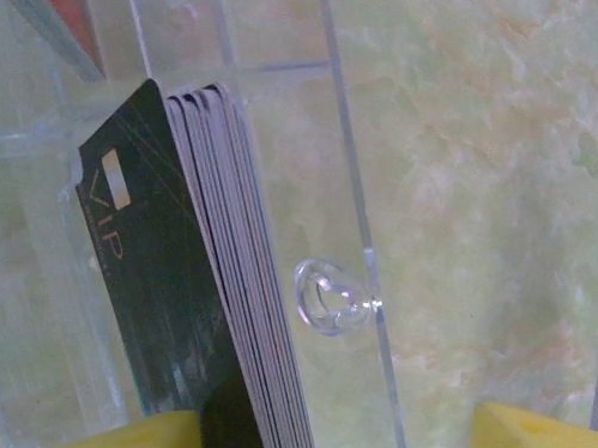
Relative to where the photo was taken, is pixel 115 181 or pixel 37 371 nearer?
pixel 115 181

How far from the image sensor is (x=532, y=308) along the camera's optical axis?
28.3cm

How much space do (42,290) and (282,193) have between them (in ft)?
0.30

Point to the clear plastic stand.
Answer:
[355, 198]

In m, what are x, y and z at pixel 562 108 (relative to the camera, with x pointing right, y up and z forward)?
(0.173, 0.076, 0.298)

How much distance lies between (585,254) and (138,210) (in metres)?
0.32

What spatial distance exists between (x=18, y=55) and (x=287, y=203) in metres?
0.10

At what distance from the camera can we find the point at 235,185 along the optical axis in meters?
0.07

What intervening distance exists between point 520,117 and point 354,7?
12.9 cm

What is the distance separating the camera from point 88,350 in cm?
15.9

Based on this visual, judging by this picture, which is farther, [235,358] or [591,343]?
[591,343]

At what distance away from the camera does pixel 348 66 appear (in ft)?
0.70

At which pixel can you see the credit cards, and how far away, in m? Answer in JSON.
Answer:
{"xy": [170, 295], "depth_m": 0.086}

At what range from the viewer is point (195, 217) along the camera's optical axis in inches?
2.80

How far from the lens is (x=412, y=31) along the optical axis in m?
0.23

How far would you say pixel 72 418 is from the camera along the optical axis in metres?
0.16

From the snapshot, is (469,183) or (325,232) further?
(469,183)

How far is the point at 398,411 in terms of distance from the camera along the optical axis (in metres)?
0.23

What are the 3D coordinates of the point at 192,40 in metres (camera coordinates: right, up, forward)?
(-0.039, 0.068, 0.177)
